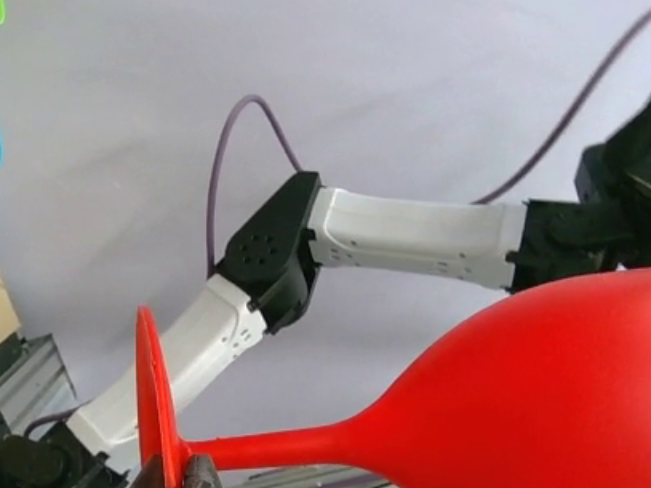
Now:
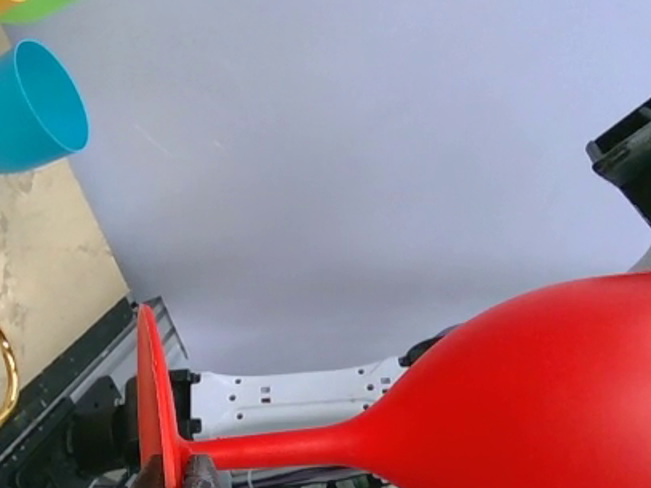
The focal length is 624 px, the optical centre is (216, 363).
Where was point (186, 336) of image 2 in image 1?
[76, 376]
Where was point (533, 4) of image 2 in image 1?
[407, 87]
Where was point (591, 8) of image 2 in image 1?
[453, 97]
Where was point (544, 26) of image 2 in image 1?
[416, 107]
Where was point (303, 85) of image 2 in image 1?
[204, 136]
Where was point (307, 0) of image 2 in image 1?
[211, 59]
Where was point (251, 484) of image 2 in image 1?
out of view
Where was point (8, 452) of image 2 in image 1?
out of view
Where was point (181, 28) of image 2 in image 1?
[88, 70]
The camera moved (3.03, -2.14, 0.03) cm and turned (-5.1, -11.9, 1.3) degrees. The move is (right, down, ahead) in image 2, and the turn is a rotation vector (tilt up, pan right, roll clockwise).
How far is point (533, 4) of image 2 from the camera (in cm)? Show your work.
Same point in image 1: (407, 87)
Lens distortion: too large to triangulate
Depth by eye ≈ 60.1 cm
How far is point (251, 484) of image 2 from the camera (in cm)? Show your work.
Same point in image 1: out of view, so can't triangulate
Depth by eye ≈ 93.0 cm
